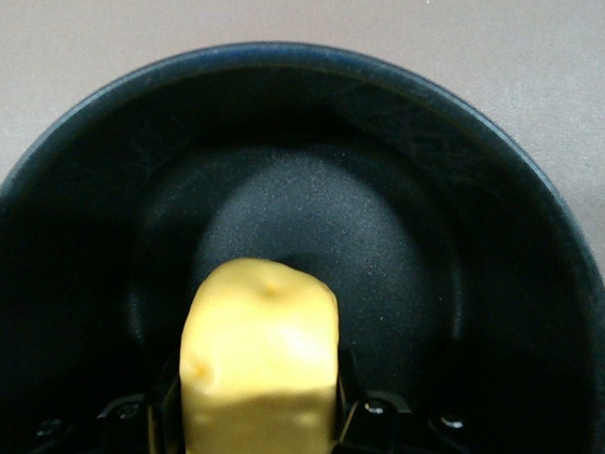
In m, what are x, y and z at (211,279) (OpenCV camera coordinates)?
(-0.031, 0.018, 0.143)

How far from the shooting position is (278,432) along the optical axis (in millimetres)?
126

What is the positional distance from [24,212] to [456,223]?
15.1 centimetres

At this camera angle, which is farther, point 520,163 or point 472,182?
point 472,182

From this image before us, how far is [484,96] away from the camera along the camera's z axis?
18.0cm

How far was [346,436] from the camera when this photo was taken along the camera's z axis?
0.330 ft

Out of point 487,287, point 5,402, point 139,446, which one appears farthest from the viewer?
point 487,287

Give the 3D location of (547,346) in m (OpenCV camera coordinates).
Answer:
(0.070, 0.034, 0.121)

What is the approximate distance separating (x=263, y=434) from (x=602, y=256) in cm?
15.9

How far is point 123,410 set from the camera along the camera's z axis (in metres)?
0.114

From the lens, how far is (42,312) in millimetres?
133

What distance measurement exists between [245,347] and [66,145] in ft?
0.247

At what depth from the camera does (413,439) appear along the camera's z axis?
0.109 metres

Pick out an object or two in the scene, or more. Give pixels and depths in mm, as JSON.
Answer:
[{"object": "yellow potato", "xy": [258, 372], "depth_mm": 125}]

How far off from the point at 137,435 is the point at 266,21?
168mm

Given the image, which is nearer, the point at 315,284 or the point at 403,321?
the point at 315,284

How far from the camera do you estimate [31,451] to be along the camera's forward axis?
3.80 inches

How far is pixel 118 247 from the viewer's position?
0.560 feet
